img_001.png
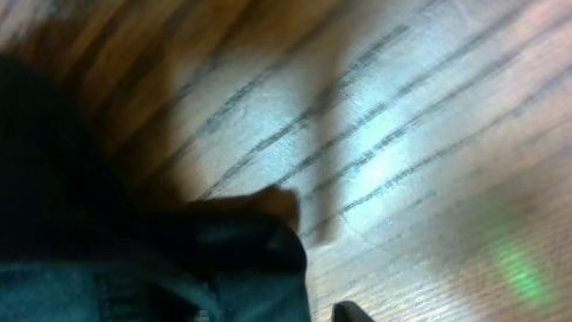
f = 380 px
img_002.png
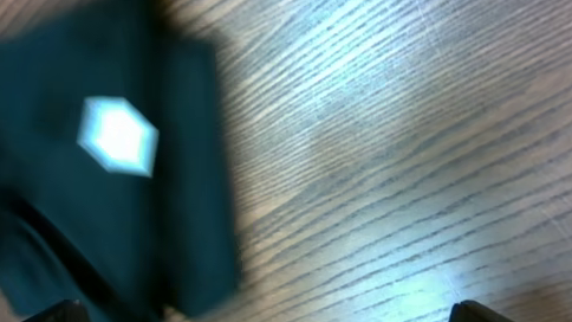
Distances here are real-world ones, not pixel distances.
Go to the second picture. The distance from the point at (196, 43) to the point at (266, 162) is 83 millimeters.
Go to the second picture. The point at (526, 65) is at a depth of 191 millimeters.
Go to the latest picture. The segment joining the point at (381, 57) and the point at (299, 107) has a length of 51 millimeters.
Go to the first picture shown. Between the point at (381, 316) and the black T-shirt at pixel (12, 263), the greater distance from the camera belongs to the point at (381, 316).
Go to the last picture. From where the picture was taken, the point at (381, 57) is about 207 millimeters away.
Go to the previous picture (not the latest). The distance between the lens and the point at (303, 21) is 67 millimeters.
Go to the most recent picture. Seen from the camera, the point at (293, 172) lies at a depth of 234 millimeters.
